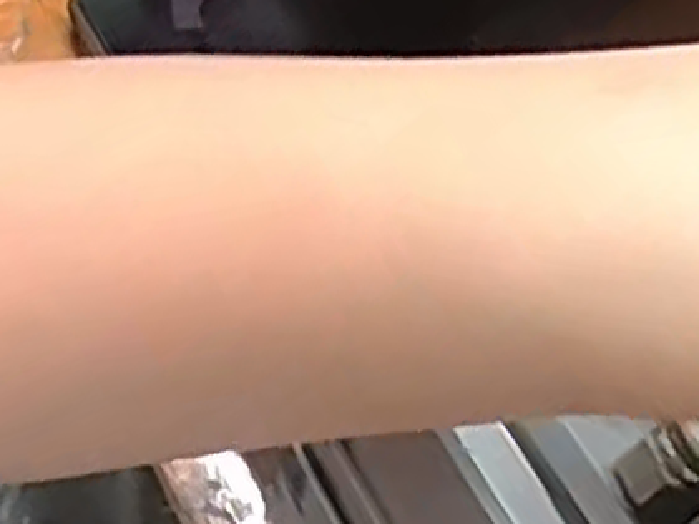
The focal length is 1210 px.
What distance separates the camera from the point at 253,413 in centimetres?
16.8

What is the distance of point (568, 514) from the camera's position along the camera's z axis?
0.666 ft

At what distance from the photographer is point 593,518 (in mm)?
201

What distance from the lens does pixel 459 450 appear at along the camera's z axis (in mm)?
198

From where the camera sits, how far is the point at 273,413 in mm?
166
